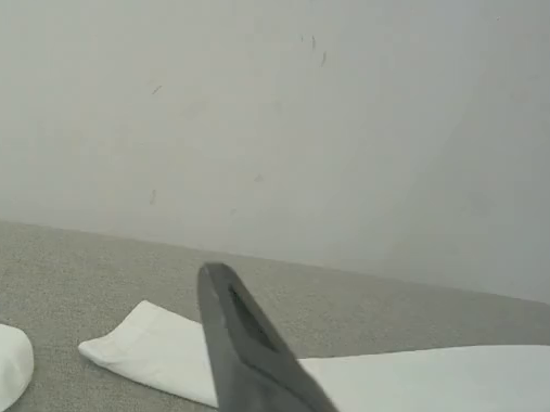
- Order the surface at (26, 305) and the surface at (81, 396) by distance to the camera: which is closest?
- The surface at (81, 396).
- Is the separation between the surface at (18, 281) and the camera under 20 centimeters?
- No.
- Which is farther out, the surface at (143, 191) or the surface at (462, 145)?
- The surface at (462, 145).
